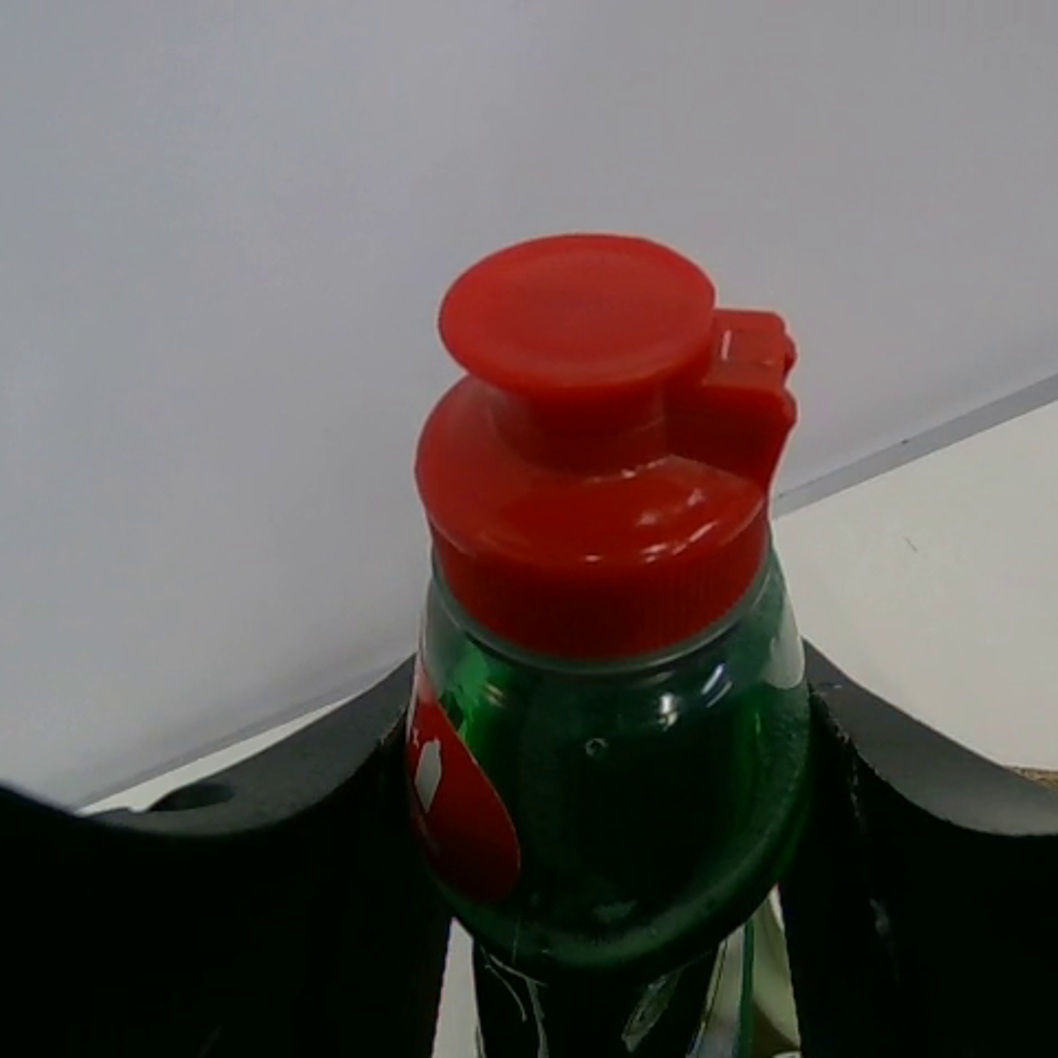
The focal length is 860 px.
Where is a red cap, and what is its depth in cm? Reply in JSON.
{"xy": [594, 472], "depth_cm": 7.7}
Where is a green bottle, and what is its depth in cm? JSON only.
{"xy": [609, 721], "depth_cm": 8.2}
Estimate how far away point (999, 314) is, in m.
0.447
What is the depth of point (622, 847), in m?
0.085
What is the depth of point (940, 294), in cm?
41.7
